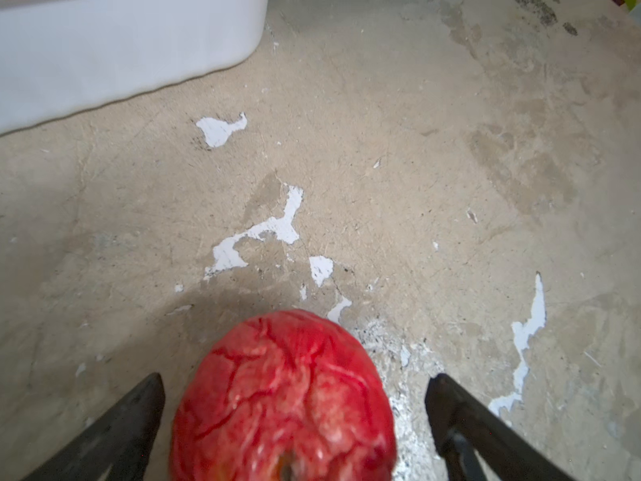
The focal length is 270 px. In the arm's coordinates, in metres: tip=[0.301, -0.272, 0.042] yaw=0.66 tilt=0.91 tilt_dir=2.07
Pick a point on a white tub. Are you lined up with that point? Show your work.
White tub: pixel (17, 62)
Spot straight below the gripper: (298, 390)
Offset right in the image ~ -0.113 m
Offset up in the image ~ 0.107 m
Image right, in the arm's axes = (cos(yaw), sin(yaw)) = (cos(0.66), sin(0.66)) = (0.790, 0.613)
Image up, in the arm's axes = (-sin(yaw), cos(yaw)) = (-0.613, 0.790)
Move = offset right * image right + offset up * image up = -0.113 * (0.790, 0.613) + 0.107 * (-0.613, 0.790) = (-0.155, 0.015) m
Target = tip + move = (0.301, -0.272) + (-0.155, 0.015) = (0.146, -0.257) m
Length of the move = sqrt((-0.155)**2 + 0.015**2) = 0.156 m
Lined up (within 0.02 m)? 0.156 >= 0.02, so no
